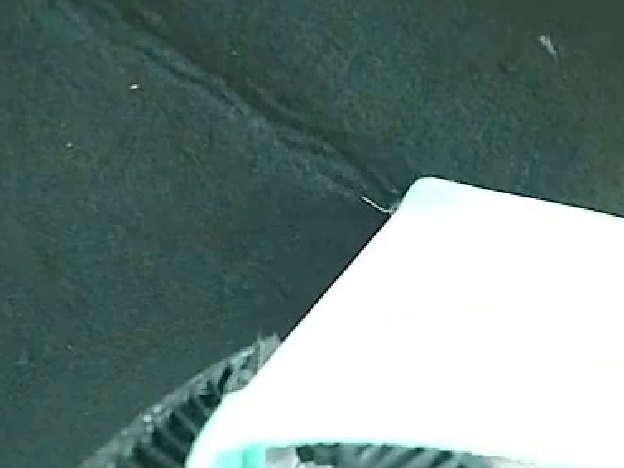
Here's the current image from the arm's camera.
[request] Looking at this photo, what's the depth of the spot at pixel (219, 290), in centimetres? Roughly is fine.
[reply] 25 centimetres
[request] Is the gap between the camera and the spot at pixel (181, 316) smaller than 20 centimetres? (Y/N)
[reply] N
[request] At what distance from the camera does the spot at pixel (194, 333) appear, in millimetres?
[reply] 251 millimetres
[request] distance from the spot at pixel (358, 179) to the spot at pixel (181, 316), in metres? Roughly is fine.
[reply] 0.08 metres
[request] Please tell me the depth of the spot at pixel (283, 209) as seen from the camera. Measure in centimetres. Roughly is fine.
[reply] 26 centimetres
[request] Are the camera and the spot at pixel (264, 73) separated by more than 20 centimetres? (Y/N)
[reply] Y
